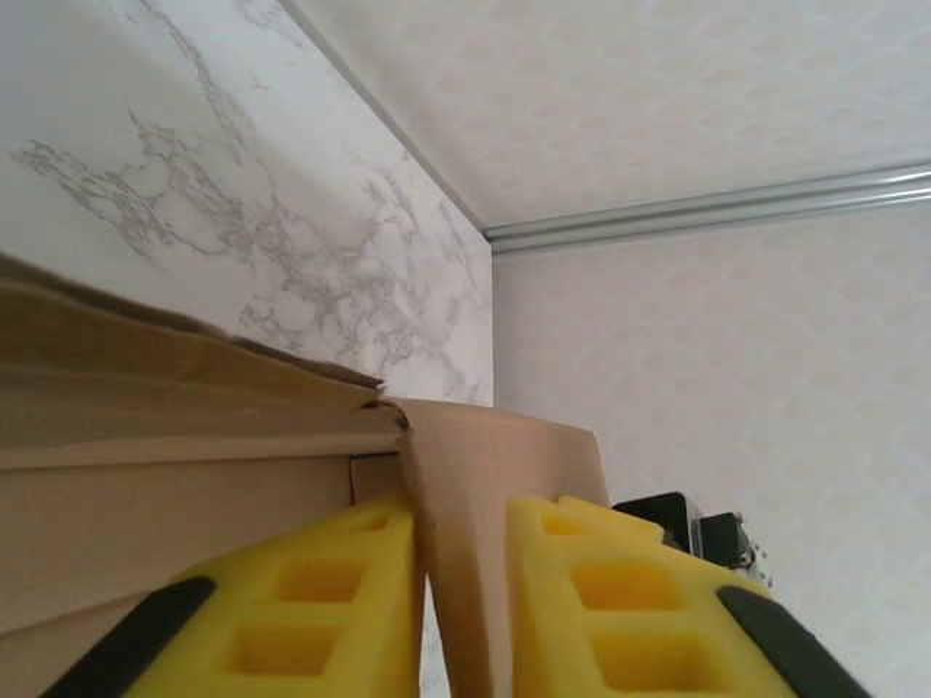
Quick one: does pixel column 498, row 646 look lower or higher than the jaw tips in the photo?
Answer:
lower
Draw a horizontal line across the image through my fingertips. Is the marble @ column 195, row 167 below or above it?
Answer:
above
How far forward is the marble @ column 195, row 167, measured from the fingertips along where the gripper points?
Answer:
20.9 cm
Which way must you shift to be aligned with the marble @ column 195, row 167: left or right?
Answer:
left
